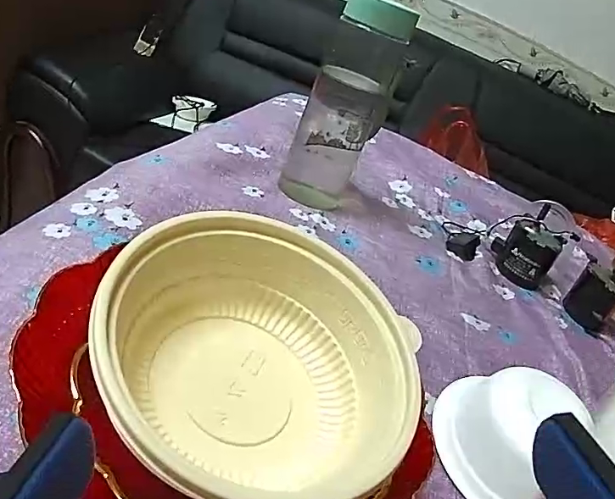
Measured from the camera, the spot at [306, 412] is 249 mm away.
Comparing how far the spot at [97, 163] and the spot at [564, 309] are from the camera, the farther is the spot at [97, 163].
Measured from the camera, the spot at [571, 109] is 1471 mm away.
The photo places the spot at [257, 478] at a depth of 211 mm.
The distance from the camera to the spot at [533, 48] comes out to 1569 mm.
The photo places the spot at [410, 74] at a depth of 1481 mm.
A straight line from the spot at [571, 109] to the spot at [97, 163] would be 1399 mm long.
